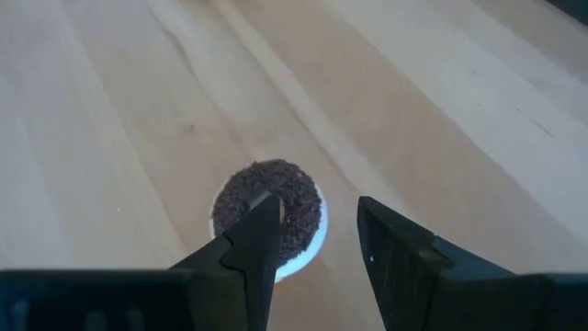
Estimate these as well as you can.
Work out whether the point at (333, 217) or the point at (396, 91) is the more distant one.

Looking at the point at (333, 217) and the point at (396, 91), the one further back is the point at (396, 91).

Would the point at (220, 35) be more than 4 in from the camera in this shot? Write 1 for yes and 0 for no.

1

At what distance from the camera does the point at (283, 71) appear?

The camera depth at the point at (283, 71) is 6.8 in.

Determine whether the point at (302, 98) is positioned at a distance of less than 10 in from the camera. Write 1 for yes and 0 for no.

1

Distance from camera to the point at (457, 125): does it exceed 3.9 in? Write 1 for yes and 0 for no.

1

